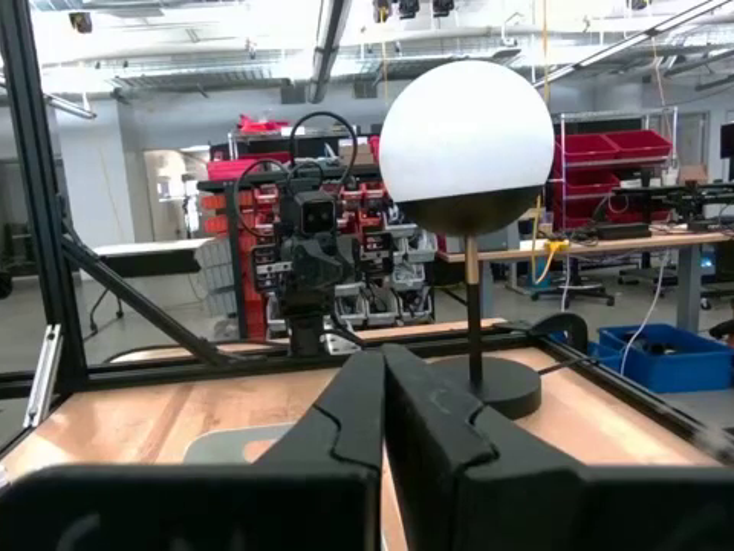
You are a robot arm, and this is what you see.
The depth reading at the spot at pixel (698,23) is 5.04 meters.
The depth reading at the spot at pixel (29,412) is 0.62 meters.
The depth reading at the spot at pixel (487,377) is 0.63 meters.
